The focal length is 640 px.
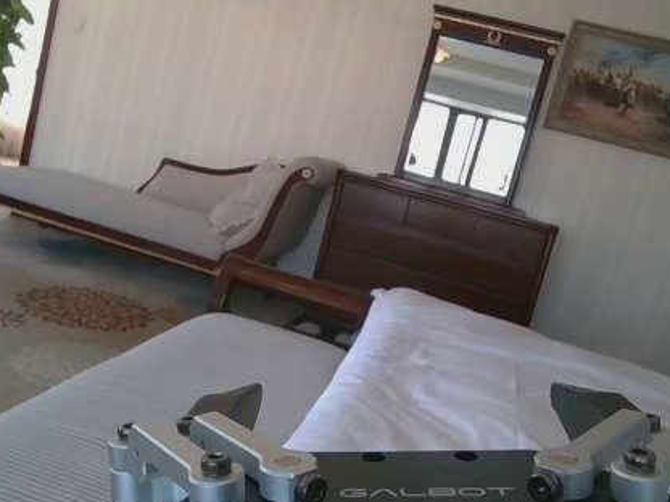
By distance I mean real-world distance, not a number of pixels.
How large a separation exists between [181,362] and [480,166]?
101.81 inches

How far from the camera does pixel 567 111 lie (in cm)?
348.6

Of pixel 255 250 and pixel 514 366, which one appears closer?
pixel 514 366

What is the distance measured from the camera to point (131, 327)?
2810 millimetres

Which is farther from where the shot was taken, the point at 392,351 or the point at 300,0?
the point at 300,0

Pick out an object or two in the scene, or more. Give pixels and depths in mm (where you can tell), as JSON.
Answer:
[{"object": "framed painting", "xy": [636, 90], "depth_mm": 3396}, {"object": "pale striped bench", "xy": [50, 438], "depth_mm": 990}, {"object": "mirror", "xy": [475, 105]}, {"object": "dark dresser", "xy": [435, 245], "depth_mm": 3248}, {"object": "chaise", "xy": [131, 201], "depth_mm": 3585}, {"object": "bed", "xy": [500, 372], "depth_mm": 1243}]

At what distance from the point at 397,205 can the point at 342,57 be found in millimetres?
1053

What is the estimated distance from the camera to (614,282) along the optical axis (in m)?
3.526

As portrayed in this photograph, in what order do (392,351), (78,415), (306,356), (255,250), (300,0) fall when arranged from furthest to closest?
(300,0)
(255,250)
(306,356)
(392,351)
(78,415)

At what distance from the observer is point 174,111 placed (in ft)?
13.066

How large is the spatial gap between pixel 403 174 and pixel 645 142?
1.356 meters

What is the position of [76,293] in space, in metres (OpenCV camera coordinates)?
(-1.214, 0.201, 3.055)

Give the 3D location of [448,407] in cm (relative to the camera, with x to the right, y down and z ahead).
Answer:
(18.6, 25.8, 103.3)

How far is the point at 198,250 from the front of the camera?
128.12 inches

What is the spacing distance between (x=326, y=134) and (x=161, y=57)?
3.731 feet

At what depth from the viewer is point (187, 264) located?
329.4cm

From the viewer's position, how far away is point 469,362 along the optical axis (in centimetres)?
126.9

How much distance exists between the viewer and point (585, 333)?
3.586 m
